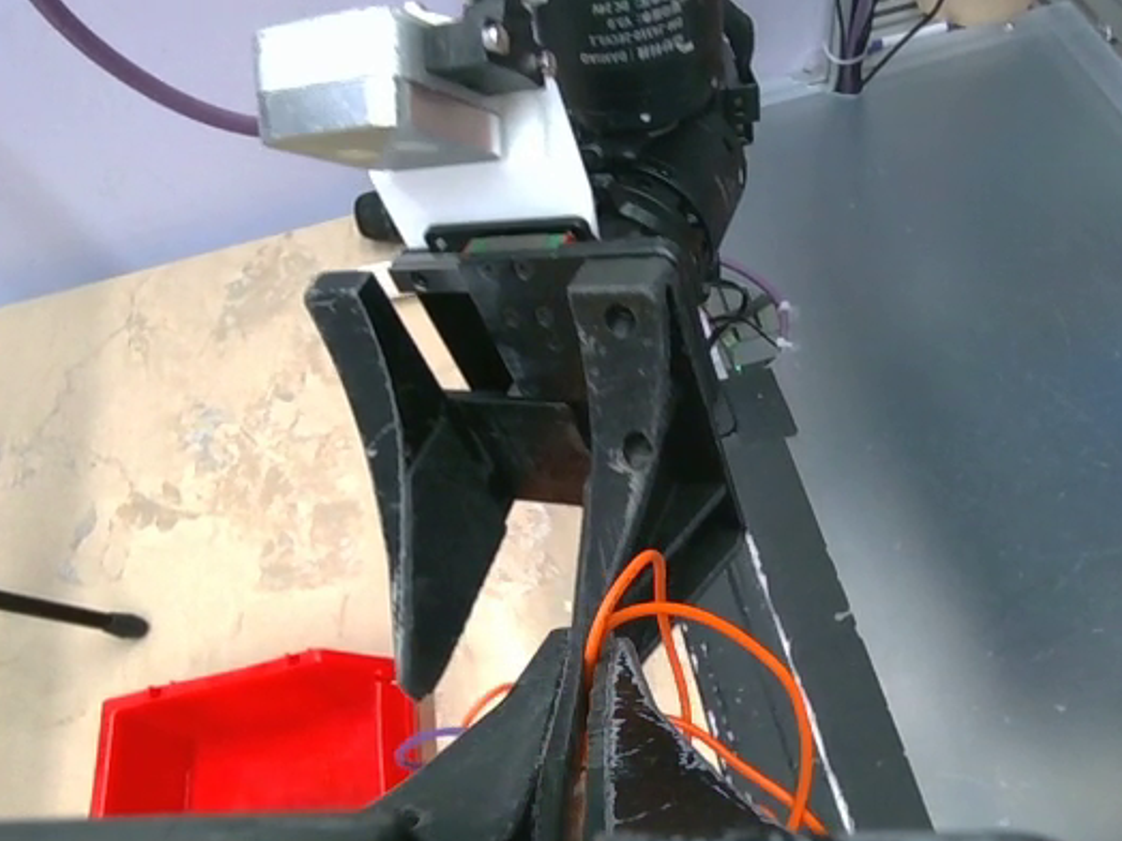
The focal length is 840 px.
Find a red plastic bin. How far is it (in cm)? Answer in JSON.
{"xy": [296, 732], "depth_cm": 56.4}
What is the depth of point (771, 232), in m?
0.723
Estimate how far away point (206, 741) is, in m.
0.564
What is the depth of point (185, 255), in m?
0.834
